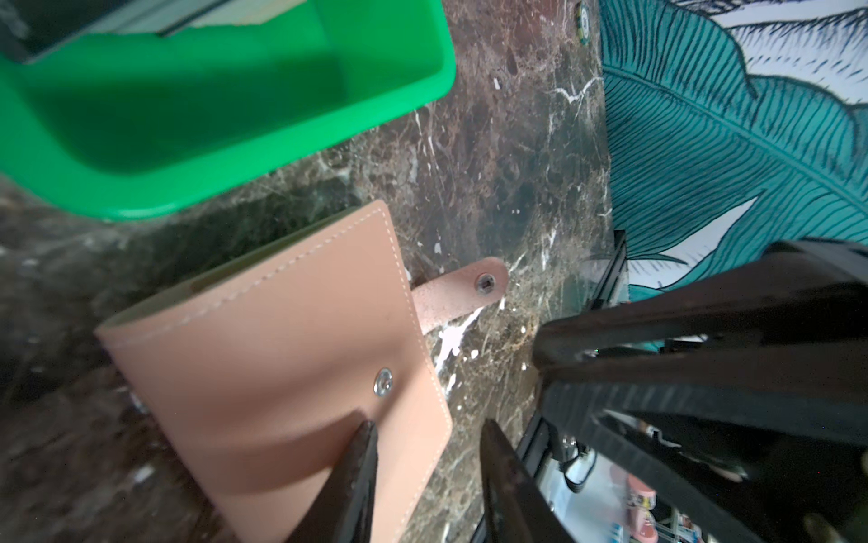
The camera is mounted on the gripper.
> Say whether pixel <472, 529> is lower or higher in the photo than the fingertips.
lower
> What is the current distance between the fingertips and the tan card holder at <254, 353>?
5.5 cm
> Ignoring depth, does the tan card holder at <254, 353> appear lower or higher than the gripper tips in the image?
higher
